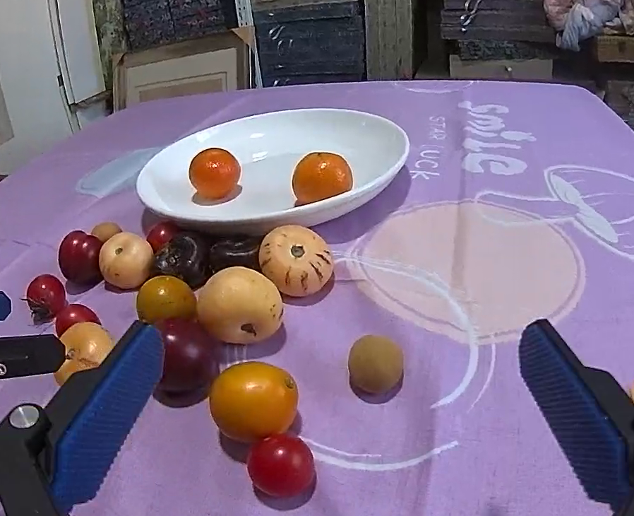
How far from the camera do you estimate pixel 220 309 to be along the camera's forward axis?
225mm

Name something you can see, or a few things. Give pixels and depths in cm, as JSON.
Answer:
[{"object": "yellow-orange fruit", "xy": [253, 400], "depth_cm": 17.7}, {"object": "small red cherry tomato", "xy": [280, 465], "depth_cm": 16.0}, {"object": "small tan round fruit", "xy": [375, 362], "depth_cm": 20.2}]

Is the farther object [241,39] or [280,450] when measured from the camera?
[241,39]

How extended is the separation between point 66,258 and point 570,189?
43.5 cm

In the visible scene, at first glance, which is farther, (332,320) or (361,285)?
(361,285)

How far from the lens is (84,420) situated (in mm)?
73

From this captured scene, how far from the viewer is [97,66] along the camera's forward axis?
60.13 inches

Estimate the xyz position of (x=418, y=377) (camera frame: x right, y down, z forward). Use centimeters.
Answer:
(5.1, 6.2, 21.3)

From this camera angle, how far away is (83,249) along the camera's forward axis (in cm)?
30.1

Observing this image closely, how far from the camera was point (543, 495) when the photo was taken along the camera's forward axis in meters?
0.15

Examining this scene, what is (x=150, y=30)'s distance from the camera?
1571 mm

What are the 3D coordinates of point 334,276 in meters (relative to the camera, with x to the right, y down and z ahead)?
(0.011, 0.013, 0.291)

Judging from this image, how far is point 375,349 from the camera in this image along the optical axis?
0.677 feet

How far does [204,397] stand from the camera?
0.721 ft

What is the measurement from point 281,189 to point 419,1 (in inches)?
50.21

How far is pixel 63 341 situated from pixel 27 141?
1517 millimetres

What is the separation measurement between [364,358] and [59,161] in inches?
25.23

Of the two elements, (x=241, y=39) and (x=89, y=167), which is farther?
(x=241, y=39)
